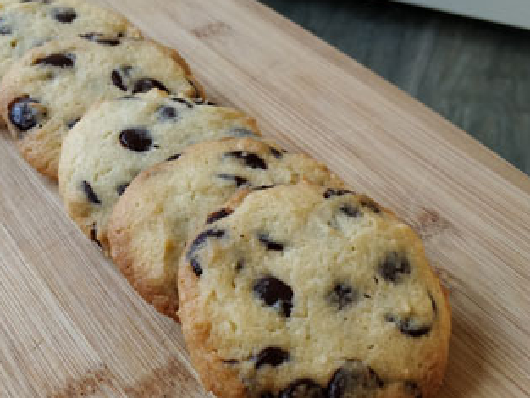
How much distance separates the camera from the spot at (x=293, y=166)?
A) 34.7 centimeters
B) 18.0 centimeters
A

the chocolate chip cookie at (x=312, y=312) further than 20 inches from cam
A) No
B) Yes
A

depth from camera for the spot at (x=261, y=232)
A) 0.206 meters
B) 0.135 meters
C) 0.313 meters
C

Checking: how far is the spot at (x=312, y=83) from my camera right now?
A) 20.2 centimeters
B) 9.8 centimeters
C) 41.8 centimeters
C

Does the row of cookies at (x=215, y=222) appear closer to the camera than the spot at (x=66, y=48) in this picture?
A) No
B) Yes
B

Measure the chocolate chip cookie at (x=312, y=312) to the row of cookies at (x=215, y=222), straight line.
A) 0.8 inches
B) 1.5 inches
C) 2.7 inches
B

